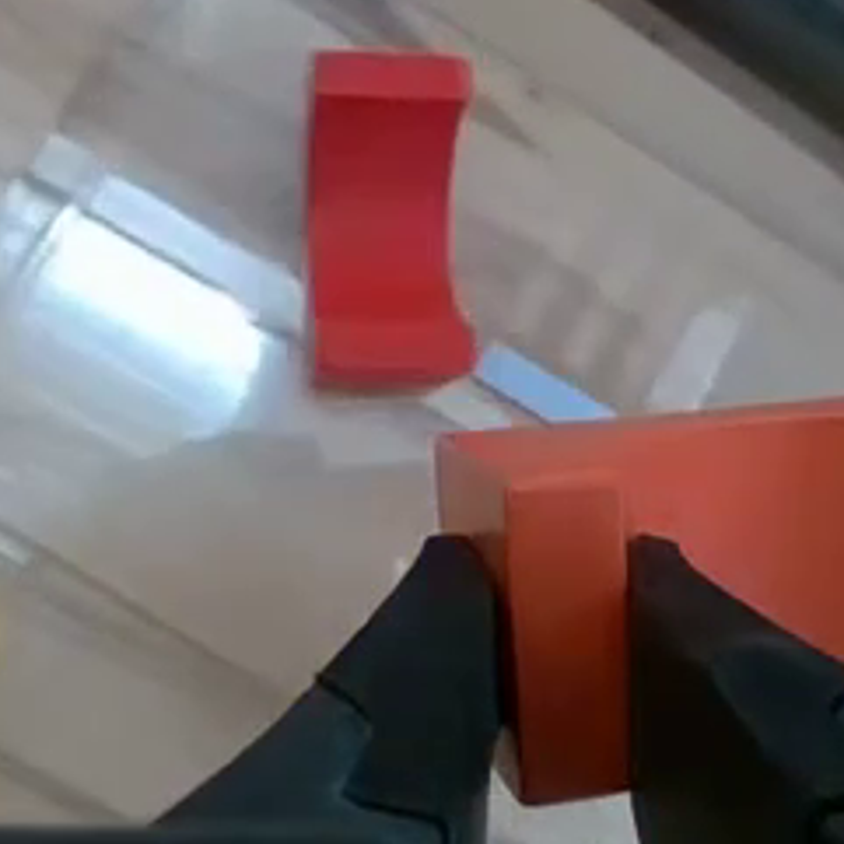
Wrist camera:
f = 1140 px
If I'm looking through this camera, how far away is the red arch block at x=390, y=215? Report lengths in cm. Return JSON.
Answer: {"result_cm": 23.0}
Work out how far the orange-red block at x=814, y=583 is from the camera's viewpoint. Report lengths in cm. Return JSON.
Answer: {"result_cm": 11.9}
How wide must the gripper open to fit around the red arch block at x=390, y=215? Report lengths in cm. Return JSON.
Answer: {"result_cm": 2.9}
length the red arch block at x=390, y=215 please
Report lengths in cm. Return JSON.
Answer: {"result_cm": 6.6}
